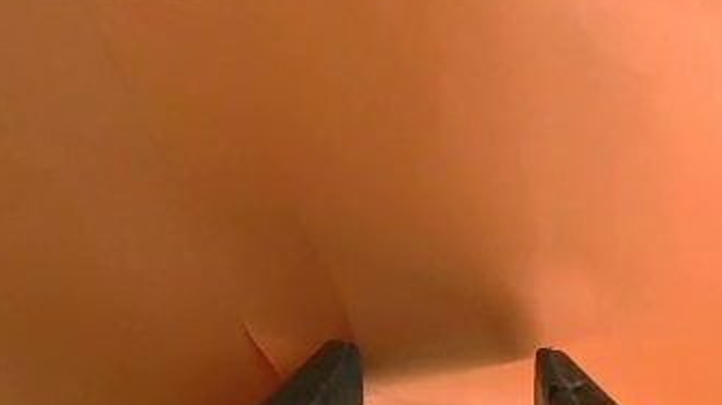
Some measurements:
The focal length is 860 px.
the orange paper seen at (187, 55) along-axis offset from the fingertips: 2.4 cm
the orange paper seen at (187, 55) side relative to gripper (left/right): Left
